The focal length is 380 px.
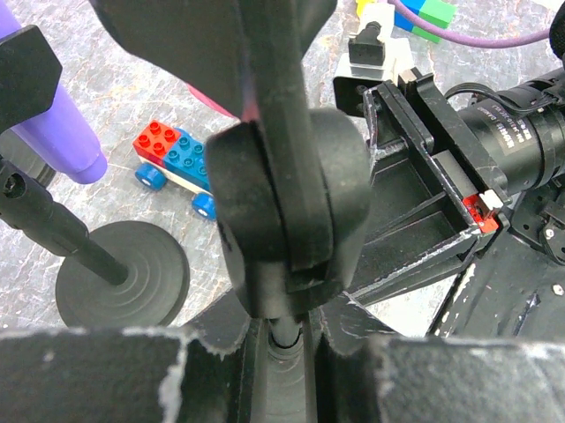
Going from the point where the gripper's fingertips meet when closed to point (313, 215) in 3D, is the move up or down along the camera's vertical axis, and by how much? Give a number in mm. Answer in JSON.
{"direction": "up", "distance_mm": 18}

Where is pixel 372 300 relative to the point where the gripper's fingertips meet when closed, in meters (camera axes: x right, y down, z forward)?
(0.043, 0.026, 0.041)

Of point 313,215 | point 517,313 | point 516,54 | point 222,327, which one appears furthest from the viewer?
point 516,54

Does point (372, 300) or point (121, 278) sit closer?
point (372, 300)

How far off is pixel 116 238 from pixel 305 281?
311 millimetres

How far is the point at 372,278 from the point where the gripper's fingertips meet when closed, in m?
0.05

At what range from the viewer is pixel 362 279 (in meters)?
0.18

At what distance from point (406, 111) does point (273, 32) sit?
16.8cm

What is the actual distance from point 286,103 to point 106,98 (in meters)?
0.43

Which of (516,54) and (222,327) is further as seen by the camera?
(516,54)

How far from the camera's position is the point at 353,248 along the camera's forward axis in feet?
0.21

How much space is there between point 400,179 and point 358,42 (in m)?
0.10

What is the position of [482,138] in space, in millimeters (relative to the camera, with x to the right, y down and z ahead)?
(102, -37, 191)

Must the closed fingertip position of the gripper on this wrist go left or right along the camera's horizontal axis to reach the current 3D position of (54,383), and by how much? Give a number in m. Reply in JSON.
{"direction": "left", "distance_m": 0.021}

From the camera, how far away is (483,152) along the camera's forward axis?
7.04 inches

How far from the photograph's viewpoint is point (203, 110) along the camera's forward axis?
1.373 ft

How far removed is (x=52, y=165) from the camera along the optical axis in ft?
0.71

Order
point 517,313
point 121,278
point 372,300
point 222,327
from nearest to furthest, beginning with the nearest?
point 222,327 → point 372,300 → point 121,278 → point 517,313

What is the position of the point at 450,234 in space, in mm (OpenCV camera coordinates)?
(81, 11, 180)

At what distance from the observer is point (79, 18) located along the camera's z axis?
469 millimetres

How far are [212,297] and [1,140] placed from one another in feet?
0.84

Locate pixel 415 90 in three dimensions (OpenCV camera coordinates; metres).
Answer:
(0.071, -0.065, 0.203)

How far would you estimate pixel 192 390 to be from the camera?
0.134 feet

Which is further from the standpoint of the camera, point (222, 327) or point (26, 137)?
point (26, 137)

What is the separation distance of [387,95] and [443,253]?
0.301ft

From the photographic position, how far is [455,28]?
0.49 m

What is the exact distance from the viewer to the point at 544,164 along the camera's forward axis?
7.63 inches
